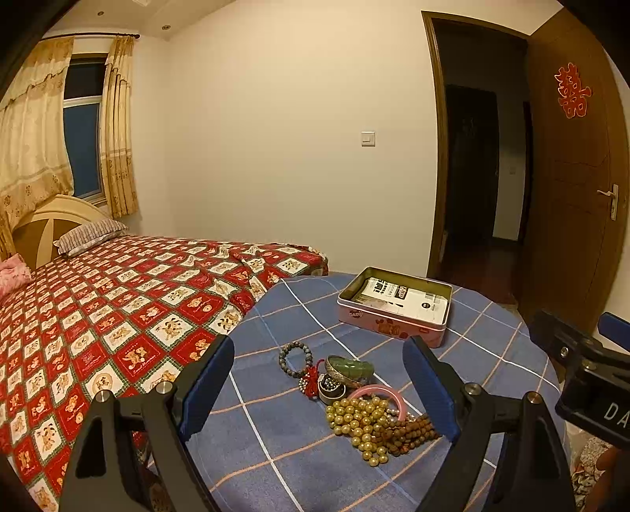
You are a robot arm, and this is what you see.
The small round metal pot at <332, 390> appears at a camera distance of 10.9 in.
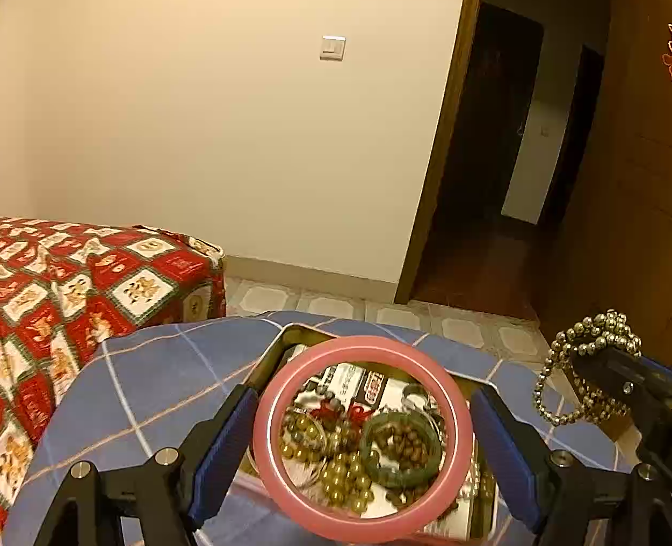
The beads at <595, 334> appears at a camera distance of 4.3 in.
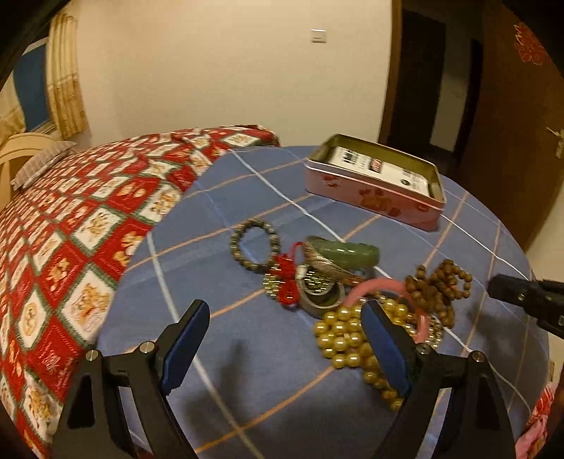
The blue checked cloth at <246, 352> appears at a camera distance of 5.6 in.
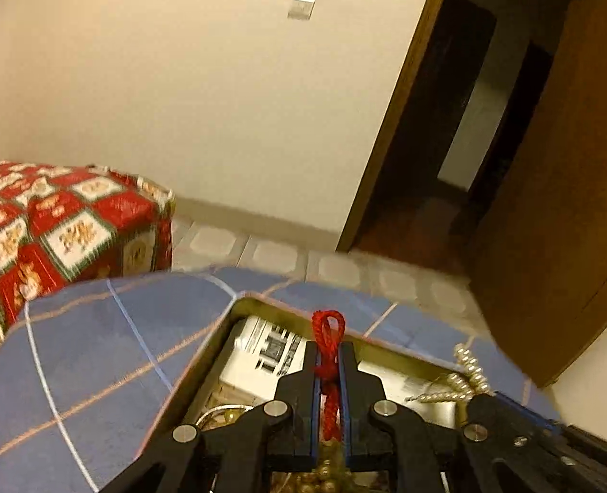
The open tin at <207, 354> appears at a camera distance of 6.7 in.
